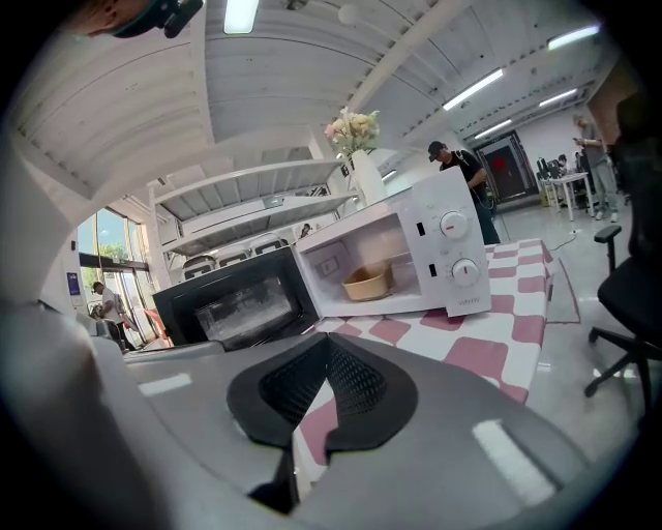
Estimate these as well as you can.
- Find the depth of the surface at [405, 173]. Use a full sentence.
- The surface at [405, 173] lies at roughly 380.5cm from the camera.
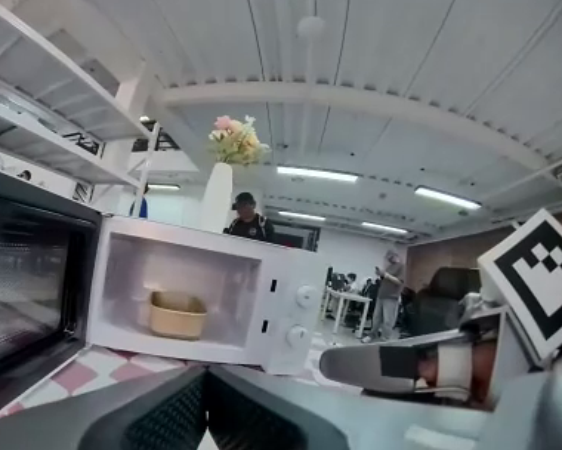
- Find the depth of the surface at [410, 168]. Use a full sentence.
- The surface at [410, 168] lies at roughly 357.5cm from the camera.
